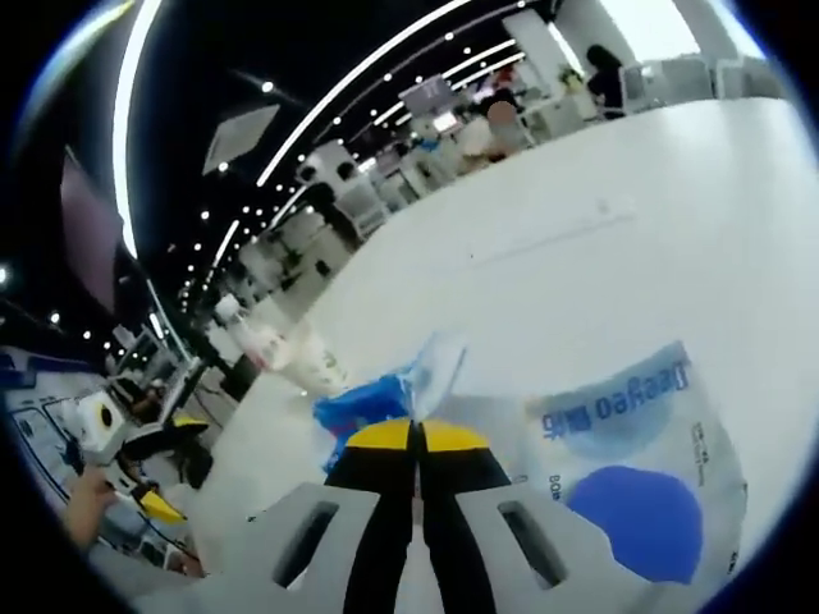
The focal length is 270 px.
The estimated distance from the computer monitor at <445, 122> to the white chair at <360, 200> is 1362 mm.
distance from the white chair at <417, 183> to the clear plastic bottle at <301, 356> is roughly 3694 mm
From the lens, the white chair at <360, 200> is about 2727 mm away.
